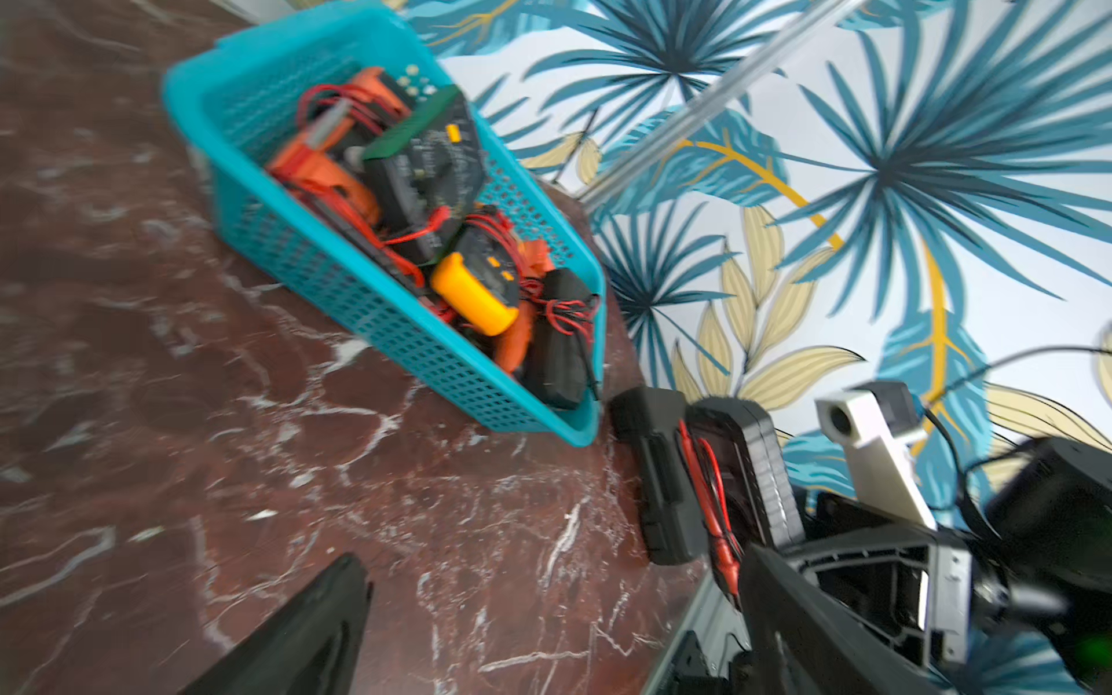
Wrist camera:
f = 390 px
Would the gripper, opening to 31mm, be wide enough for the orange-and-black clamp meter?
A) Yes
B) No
B
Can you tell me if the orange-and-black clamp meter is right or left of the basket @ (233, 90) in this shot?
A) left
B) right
B
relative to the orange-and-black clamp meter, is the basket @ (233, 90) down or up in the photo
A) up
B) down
A
